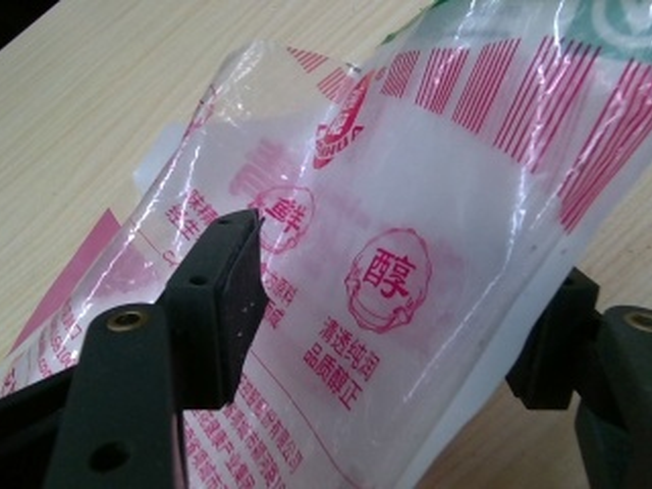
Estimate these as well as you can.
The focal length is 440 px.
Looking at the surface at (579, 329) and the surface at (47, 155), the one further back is the surface at (47, 155).
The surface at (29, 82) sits 12.4 inches from the camera.
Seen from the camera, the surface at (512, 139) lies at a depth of 2.8 inches.
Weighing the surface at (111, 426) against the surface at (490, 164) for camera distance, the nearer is the surface at (111, 426).
